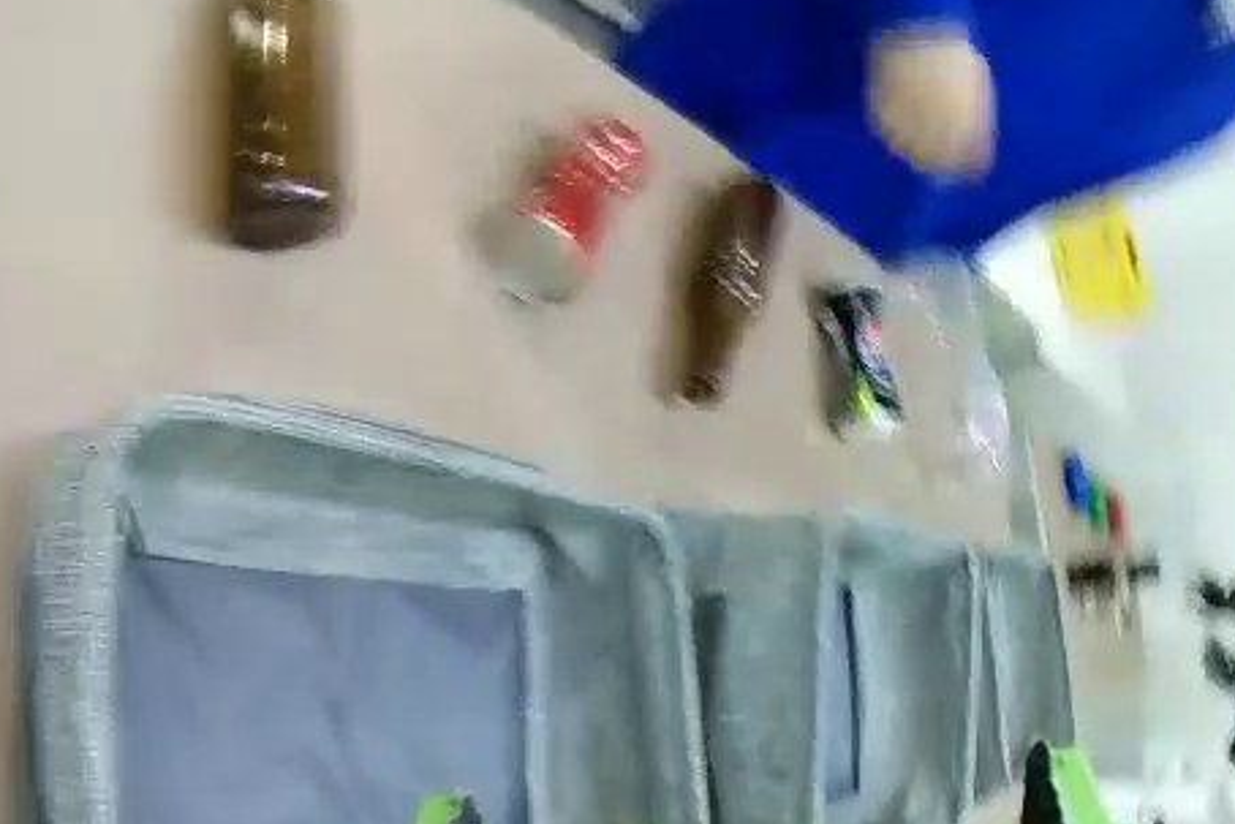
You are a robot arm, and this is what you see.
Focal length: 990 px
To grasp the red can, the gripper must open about 44 mm.
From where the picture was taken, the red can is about 476 mm away.
